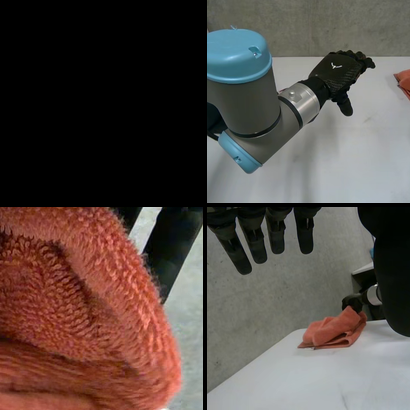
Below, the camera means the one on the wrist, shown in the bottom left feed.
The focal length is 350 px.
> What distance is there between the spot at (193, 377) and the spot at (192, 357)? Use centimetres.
5.1 cm.
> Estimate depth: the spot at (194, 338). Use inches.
28.8 in.
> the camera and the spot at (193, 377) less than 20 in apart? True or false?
False.
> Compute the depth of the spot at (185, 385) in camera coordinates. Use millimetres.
771 mm.
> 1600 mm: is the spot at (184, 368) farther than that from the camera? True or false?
False.
